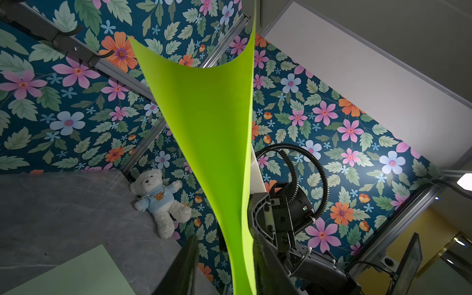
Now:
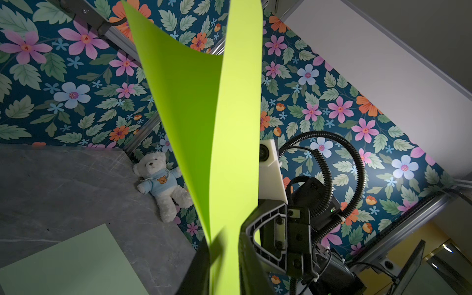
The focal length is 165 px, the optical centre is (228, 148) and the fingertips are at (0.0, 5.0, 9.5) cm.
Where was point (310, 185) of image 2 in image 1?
[288, 187]
